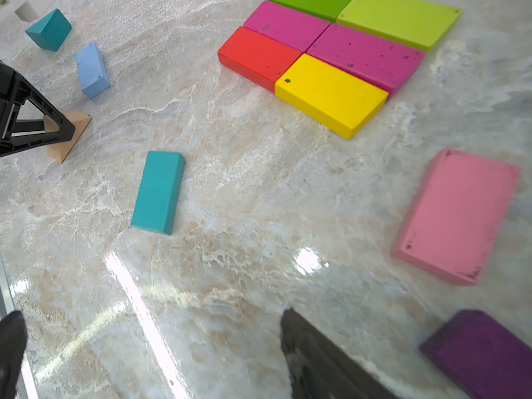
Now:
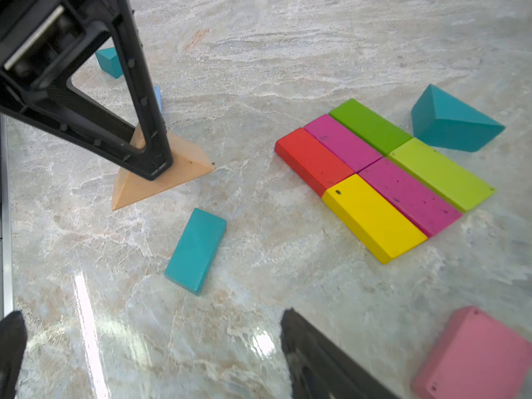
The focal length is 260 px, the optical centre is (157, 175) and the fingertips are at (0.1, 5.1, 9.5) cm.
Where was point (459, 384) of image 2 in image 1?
[435, 233]
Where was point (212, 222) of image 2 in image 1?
[167, 159]
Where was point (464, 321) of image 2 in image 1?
[437, 167]
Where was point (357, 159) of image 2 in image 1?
[304, 36]
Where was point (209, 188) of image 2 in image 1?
[163, 127]
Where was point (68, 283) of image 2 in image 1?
[53, 263]
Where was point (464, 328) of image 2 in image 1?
[436, 175]
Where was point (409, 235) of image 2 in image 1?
[368, 98]
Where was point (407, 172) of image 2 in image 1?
[358, 30]
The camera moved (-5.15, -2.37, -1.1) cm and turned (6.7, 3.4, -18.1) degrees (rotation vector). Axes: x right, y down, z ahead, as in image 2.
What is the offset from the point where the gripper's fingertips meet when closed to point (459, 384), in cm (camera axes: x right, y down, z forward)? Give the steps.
Same point in image 1: (435, 233)
Lens distortion: small
Without the rotation = (435, 233) rotated by (-6.7, -3.4, 18.1) degrees = (382, 343)
Disparity in x = 382 - 459 = -77 px
Pixels from centre = 382 - 157 = 225 px
Depth = (focal length * move right - pixels from centre * move ahead) / disparity = (260 * (-5.15) - 225 * (-1.1)) / (-77) = (-1339 - (-247.5)) / (-77) = -1091.5 / (-77) = 14.2 cm
Right of the camera ≈ 16.5 cm
Down from the camera ≈ 10.6 cm
From the fingertips = (right, down, depth) - fingertips = (16.5, 10.6, 14.2) - (0.1, 5.1, 9.5) = (16.4, 5.5, 4.7) cm
Would closing now pinch that exact spot? no
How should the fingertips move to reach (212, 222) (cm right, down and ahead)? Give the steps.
Same point in image 1: (167, 159)
Lens distortion: small
Without the rotation = (167, 159) rotated by (-6.7, -3.4, 18.1) degrees = (152, 190)
Disparity in x = 152 - 212 = -60 px
Pixels from centre = 152 - 157 = -5 px
Depth = (focal length * move right - pixels from centre * move ahead) / disparity = (260 * (-5.15) - (-5) * (-1.1)) / (-60) = (-1339 - 5.5) / (-60) = -1344.5 / (-60) = 22.4 cm
Right of the camera ≈ 4.8 cm
Down from the camera ≈ 3.7 cm
From the fingertips = (right, down, depth) - fingertips = (4.8, 3.7, 22.4) - (0.1, 5.1, 9.5) = (4.7, -1.4, 12.9) cm
Would closing now pinch that exact spot? no
